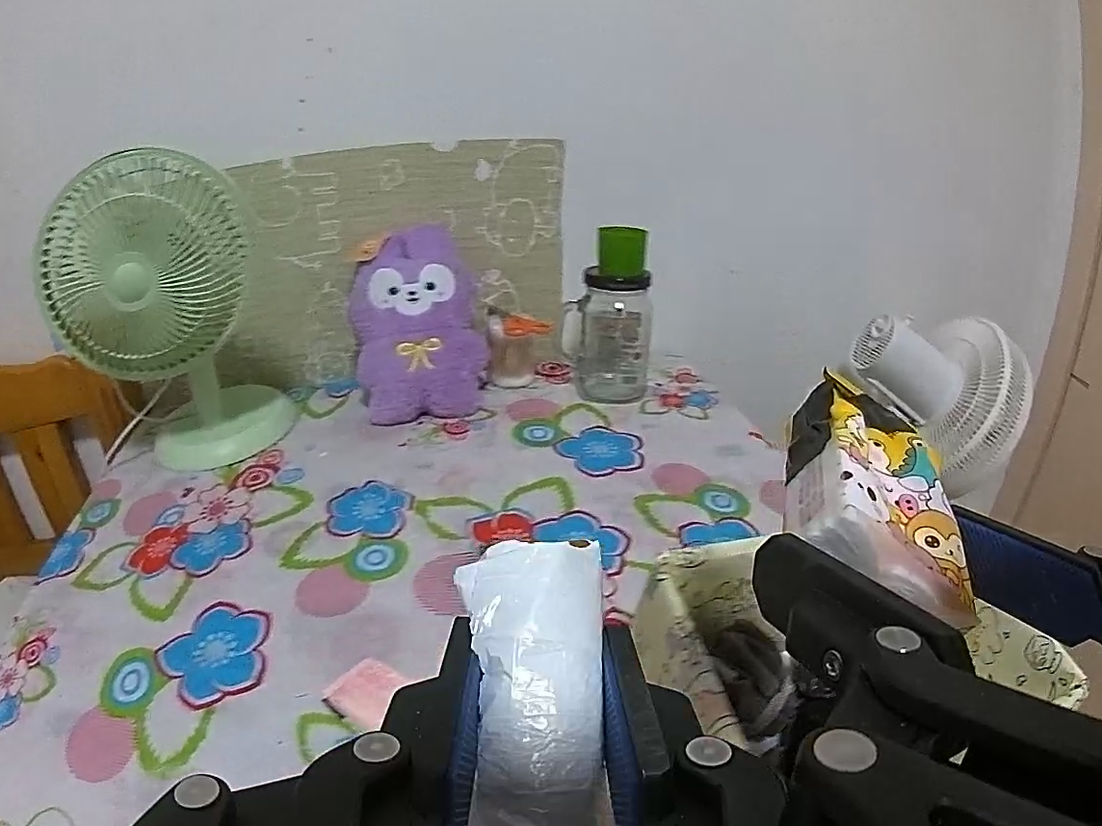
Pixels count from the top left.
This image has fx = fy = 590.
Question: Seen from the camera, is the motion right or left when the hand shifts sideways from where the green lid is to where the purple plush is?
Answer: left

Question: Suppose the green fan is moved to where the green lid now sits. Which way does it go in the image, right or left?
Answer: right

Question: The green fan would linger in the frame longest under a pan in which direction, left or right?
Answer: left

